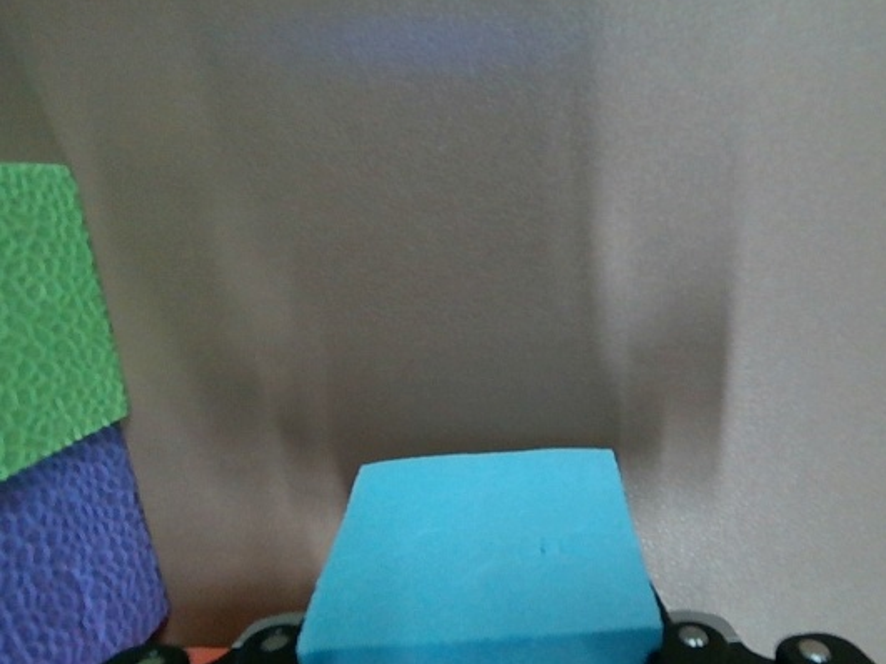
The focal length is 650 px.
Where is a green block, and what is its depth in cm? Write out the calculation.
Pixel: (50, 316)
Edges: (63, 167), (63, 447)
Size in pixels = 447 - 167 = 280 px
True size ≈ 6.4 cm
Depth = focal length · true size / size in pixels = 650 · 6.4 / 280 = 14.9 cm
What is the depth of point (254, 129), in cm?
14.7
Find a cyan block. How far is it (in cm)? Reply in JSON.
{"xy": [478, 574], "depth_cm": 11.6}
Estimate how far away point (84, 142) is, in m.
0.148
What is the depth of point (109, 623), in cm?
15.5
